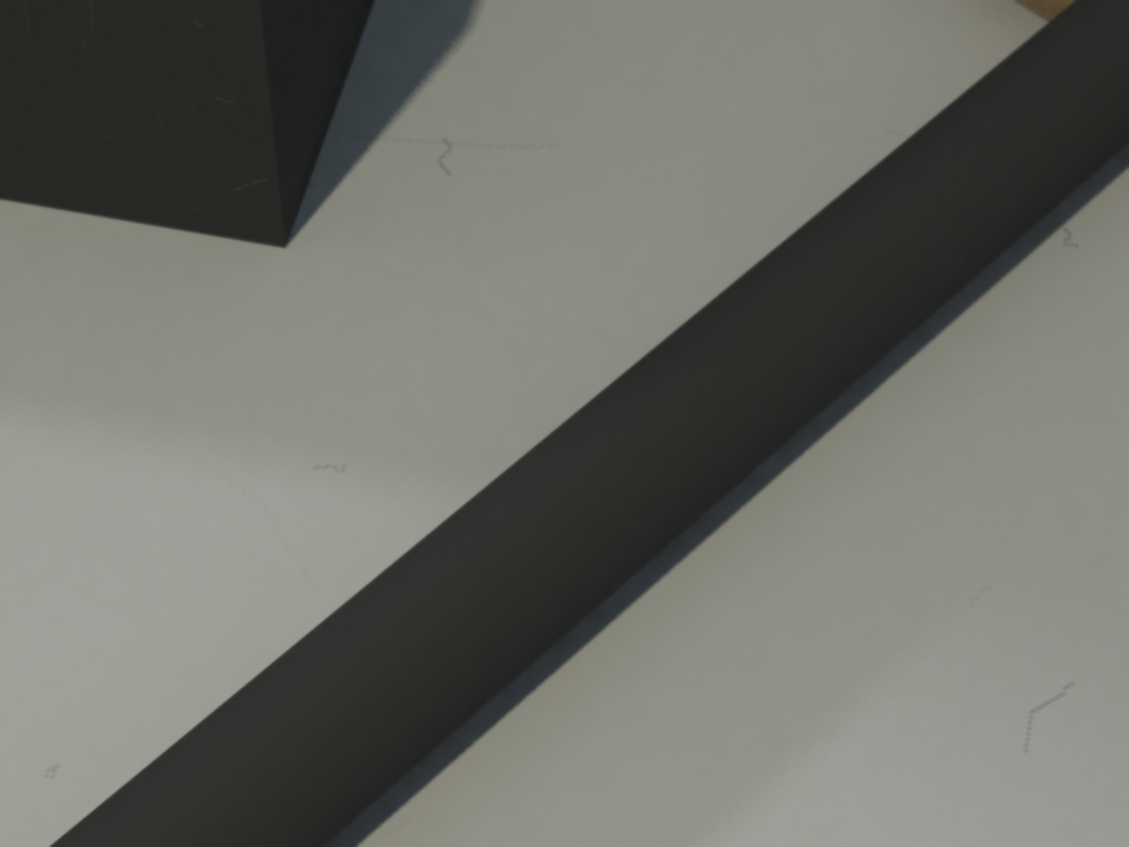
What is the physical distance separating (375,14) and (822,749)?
0.560ft

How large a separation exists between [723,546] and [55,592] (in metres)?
0.104

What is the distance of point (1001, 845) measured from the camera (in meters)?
0.413

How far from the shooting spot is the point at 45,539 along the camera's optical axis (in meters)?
0.444

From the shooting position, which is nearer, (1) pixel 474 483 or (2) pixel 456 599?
(2) pixel 456 599

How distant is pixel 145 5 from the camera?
1.447 ft

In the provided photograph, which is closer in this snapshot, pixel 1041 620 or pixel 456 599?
pixel 456 599

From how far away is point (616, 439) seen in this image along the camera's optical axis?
1.395 ft

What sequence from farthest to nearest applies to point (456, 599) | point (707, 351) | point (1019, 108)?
point (1019, 108), point (707, 351), point (456, 599)

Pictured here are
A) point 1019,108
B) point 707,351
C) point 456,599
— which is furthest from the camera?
point 1019,108

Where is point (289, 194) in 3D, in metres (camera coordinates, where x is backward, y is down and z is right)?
(-0.477, -0.039, -0.046)

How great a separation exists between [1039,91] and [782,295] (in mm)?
63

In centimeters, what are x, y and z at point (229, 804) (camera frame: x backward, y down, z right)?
(-38.7, 5.2, -4.6)

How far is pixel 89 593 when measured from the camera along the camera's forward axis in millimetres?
438

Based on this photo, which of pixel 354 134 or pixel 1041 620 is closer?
pixel 1041 620

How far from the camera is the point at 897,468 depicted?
0.454m

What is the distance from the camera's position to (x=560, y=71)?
50.7 centimetres

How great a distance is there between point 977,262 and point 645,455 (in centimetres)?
7.3

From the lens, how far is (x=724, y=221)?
486 mm

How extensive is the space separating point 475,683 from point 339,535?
0.047m

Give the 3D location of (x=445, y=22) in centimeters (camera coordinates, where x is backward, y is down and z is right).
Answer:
(-51.4, -7.3, -2.2)

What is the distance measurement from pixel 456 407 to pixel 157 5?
8.0 centimetres

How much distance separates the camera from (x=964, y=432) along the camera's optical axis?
459mm
